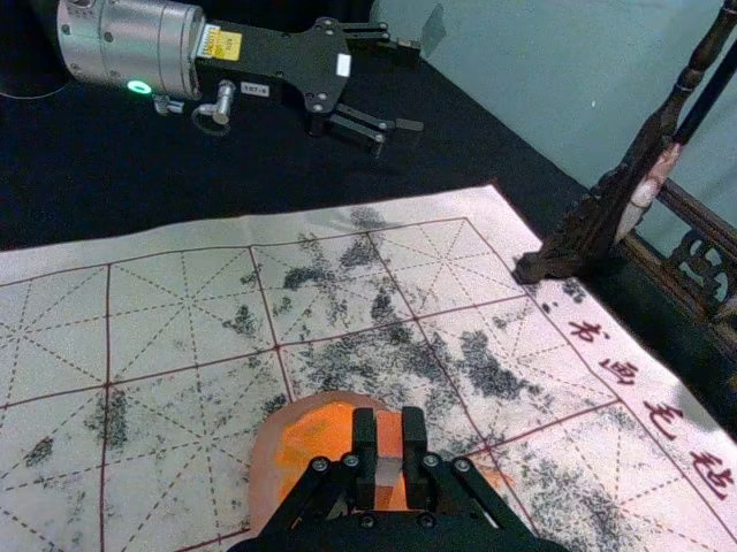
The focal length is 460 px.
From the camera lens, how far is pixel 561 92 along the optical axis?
1.589ft

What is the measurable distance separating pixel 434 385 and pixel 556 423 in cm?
7.5

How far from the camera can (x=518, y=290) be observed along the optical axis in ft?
1.15

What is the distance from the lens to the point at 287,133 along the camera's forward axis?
487mm

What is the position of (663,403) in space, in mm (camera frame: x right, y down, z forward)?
(189, 81, 285)

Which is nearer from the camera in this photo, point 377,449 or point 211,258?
point 377,449

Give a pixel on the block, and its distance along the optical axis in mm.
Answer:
(390, 431), 160 mm

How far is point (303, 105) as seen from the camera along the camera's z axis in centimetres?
28.1

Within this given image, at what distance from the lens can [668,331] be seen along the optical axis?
33.3 centimetres

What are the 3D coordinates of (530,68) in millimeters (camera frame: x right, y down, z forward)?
(189, -240, 518)

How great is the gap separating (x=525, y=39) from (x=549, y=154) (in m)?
0.14

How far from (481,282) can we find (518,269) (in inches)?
1.23

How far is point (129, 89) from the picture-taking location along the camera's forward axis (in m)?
0.29

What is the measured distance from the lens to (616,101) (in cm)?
42.7

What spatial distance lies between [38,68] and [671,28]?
0.47 meters

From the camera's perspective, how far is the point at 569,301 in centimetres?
34.7

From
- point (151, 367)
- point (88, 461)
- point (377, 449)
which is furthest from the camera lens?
point (151, 367)

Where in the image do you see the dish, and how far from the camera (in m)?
[266, 459], 0.226 m

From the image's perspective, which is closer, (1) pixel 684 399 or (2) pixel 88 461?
(2) pixel 88 461
